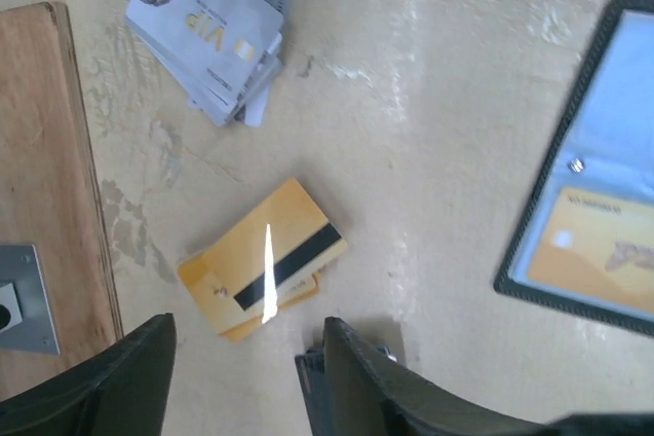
Query: Which way to the gold credit card seen at (616, 254) from the tool tip, left or right?
Result: Right.
Query: How far forward, along the gripper's axis, is the gold credit card seen at (616, 254) from the tips of the jaws? No need to be exact.
Result: 70 mm.
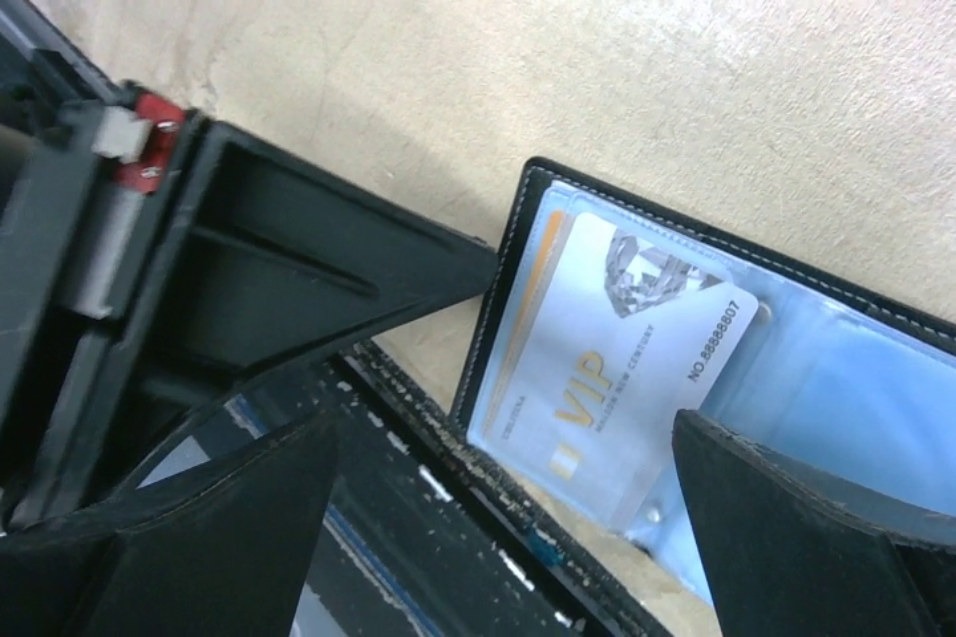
Query: Which way to the card holder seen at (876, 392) from the tool tip, left or right?
Result: Right.
